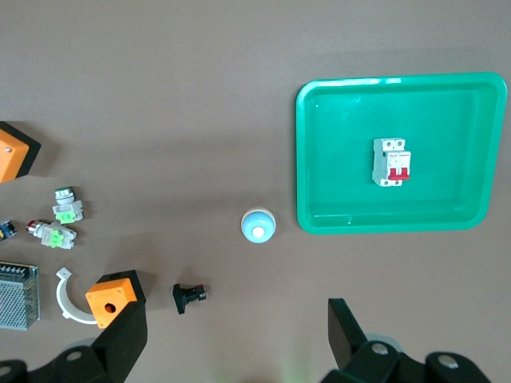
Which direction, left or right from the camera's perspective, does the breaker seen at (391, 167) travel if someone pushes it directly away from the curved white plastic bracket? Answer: right
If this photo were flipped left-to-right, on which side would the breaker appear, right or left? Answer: left
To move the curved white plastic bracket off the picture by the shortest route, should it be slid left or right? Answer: left
